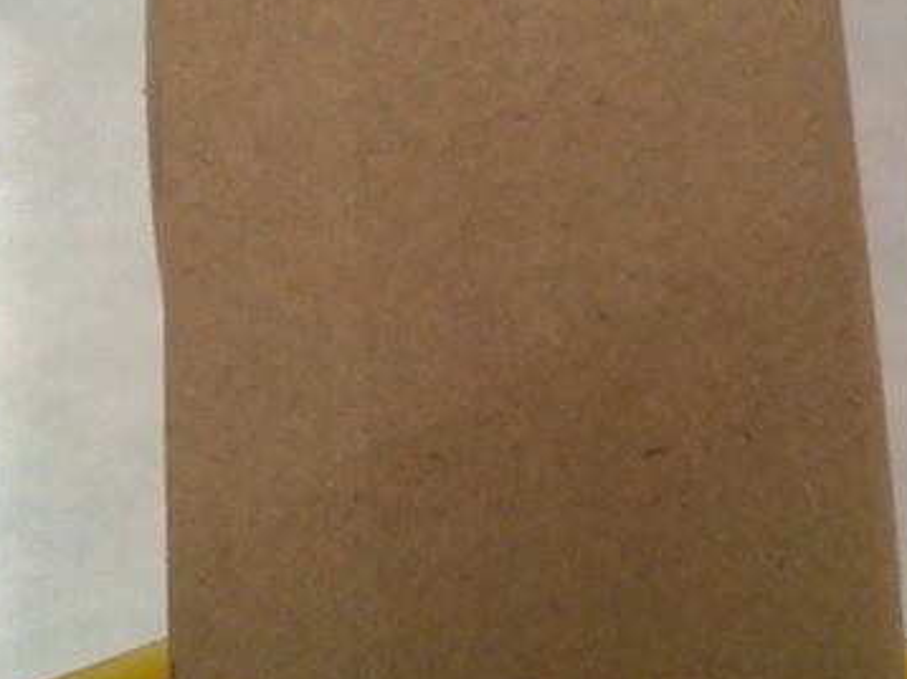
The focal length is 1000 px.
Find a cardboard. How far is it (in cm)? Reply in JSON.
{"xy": [535, 609], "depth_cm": 6.7}
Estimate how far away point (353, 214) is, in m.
0.070
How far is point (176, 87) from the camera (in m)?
0.071
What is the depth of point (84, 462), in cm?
23.8
